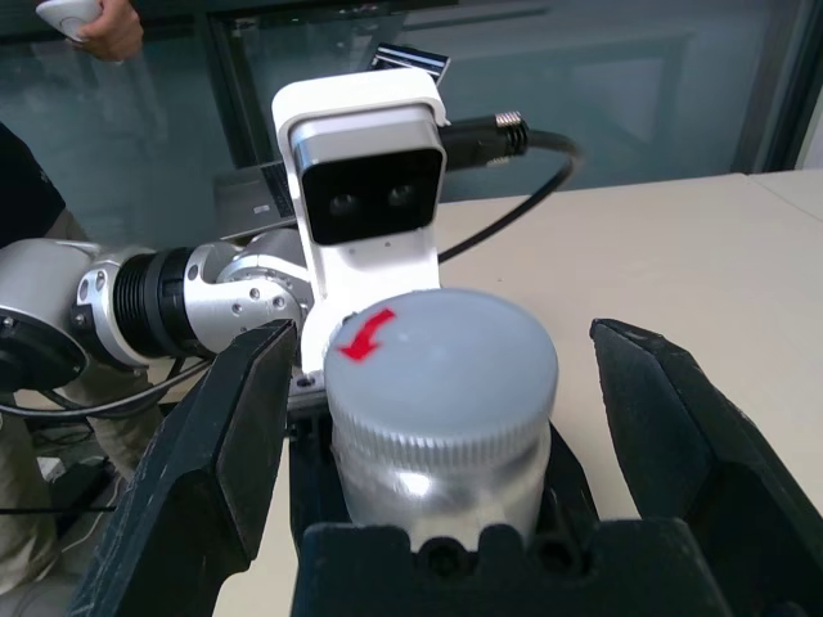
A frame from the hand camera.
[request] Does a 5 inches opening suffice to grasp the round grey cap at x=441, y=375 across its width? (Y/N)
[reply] Y
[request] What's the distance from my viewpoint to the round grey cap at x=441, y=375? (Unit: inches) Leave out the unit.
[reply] 4.3
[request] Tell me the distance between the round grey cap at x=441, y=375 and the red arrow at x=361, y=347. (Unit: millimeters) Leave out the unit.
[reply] 22
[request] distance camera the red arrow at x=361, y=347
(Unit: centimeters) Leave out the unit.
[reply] 12.0
